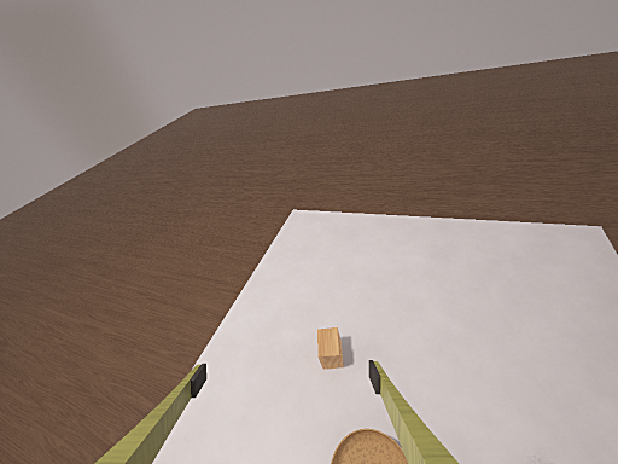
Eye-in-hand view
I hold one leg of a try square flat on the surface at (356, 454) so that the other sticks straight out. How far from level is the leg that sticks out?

90 deg.

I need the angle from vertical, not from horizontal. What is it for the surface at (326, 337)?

90 deg.

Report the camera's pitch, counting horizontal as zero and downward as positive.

39 deg.

